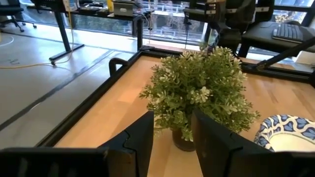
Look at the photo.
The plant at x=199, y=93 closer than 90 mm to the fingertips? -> No.
